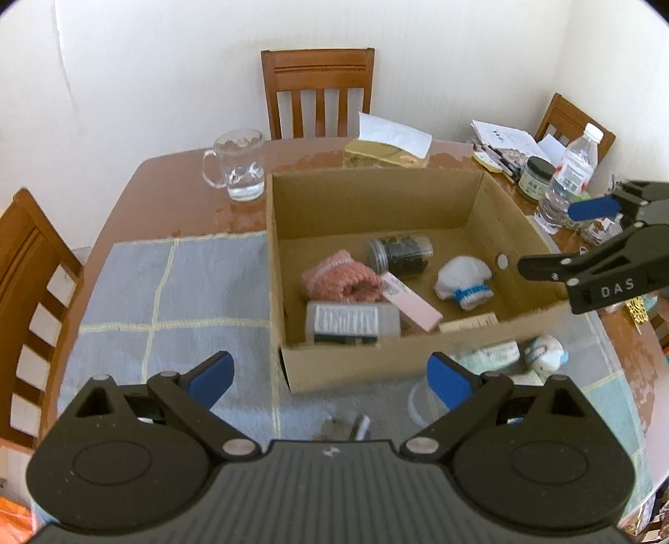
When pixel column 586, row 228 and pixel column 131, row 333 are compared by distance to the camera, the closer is pixel column 131, row 333.
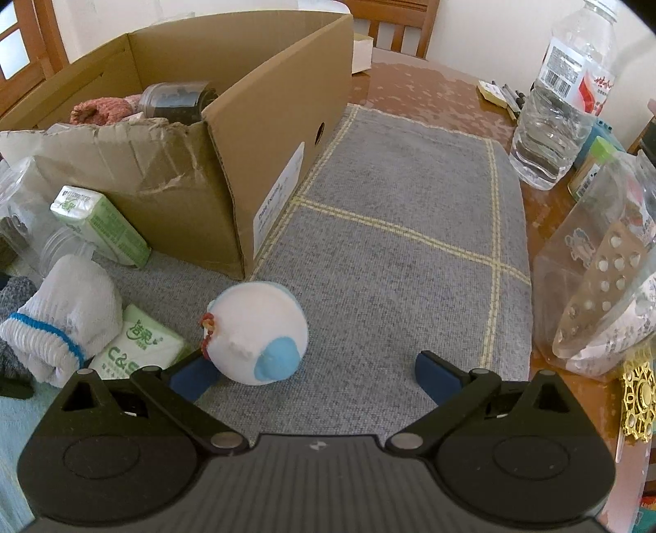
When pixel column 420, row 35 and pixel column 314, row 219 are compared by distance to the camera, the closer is pixel column 314, row 219.
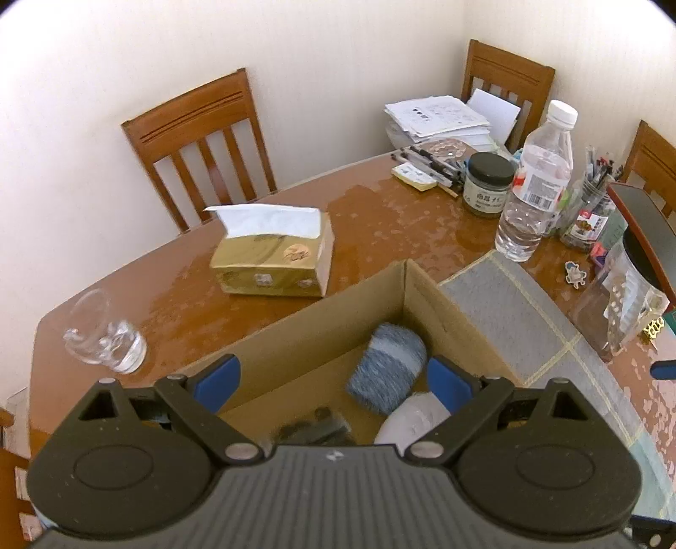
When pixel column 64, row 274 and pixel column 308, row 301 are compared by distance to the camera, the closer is pixel column 308, row 301.
